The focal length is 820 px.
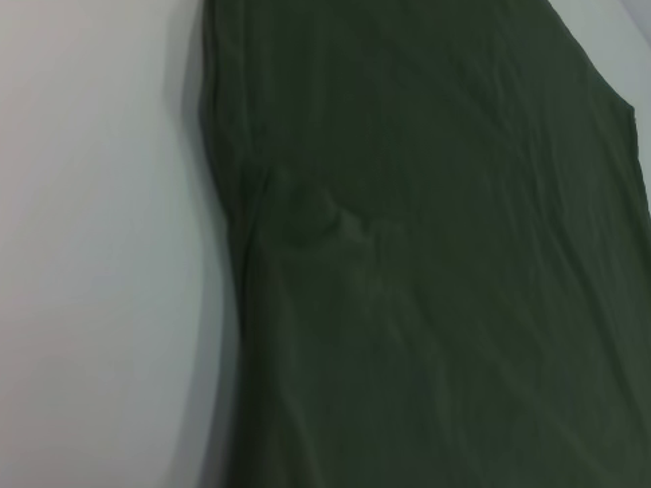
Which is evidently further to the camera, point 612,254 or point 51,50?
point 612,254

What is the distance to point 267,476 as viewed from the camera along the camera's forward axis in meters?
0.223

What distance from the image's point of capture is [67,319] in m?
0.198

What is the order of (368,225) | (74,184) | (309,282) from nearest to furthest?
(74,184) < (309,282) < (368,225)

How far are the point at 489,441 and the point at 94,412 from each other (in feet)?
0.617

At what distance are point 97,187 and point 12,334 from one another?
5.2 centimetres

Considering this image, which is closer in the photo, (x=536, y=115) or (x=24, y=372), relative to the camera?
(x=24, y=372)

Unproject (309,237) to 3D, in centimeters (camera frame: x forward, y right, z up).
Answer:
(27.2, -0.5, 0.2)

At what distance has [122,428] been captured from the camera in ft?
0.649

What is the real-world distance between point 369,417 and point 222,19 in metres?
0.149

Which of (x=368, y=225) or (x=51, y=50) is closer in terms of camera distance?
(x=51, y=50)

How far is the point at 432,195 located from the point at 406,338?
95 millimetres

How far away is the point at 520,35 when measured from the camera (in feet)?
1.952

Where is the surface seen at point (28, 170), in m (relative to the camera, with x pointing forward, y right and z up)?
(0.206, -0.073, 0.018)

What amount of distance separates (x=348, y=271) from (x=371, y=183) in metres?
0.061

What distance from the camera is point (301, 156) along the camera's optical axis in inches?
11.64

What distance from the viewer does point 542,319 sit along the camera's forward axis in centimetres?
42.8

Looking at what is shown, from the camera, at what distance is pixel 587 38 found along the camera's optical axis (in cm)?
78.1

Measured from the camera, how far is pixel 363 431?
0.869 ft

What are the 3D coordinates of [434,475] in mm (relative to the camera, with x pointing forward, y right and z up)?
(290, 39, -83)

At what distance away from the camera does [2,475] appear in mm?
170

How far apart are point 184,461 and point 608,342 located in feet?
1.172

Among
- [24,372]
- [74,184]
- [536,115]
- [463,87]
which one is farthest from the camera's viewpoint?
[536,115]
